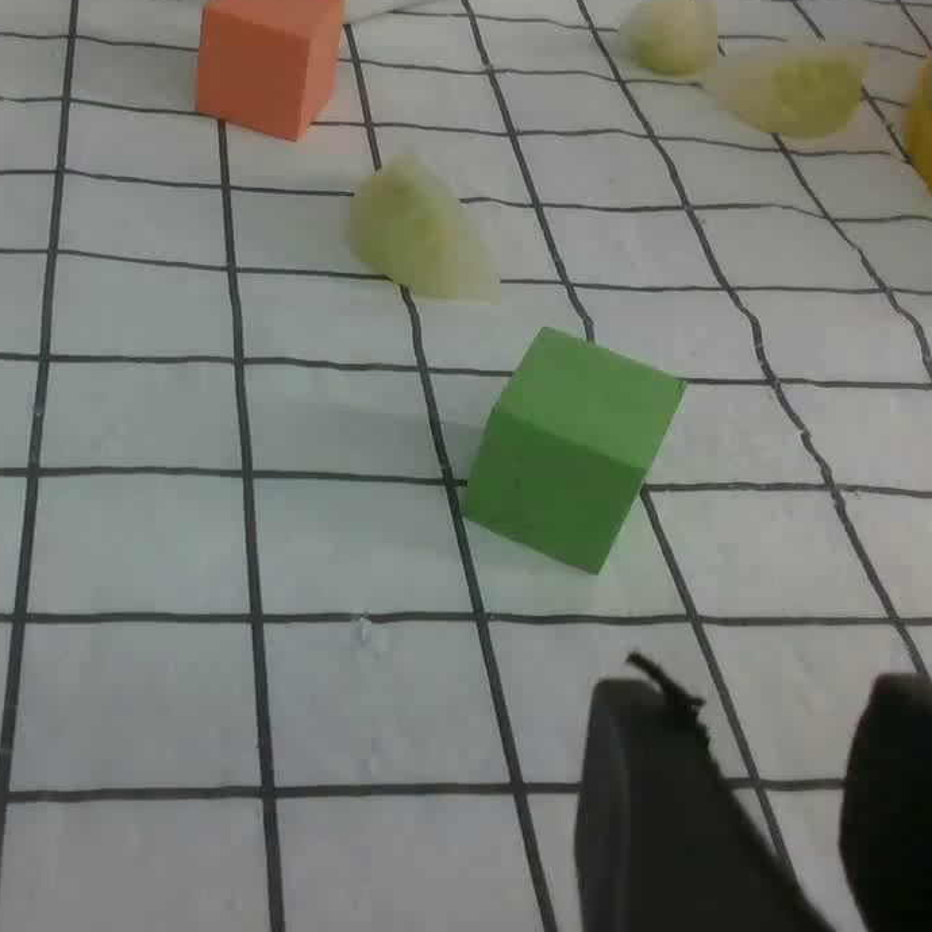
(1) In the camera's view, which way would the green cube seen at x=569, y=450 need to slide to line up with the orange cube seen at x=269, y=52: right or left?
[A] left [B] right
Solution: A
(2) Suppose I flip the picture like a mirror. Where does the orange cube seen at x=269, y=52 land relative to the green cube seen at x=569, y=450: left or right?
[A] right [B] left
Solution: A
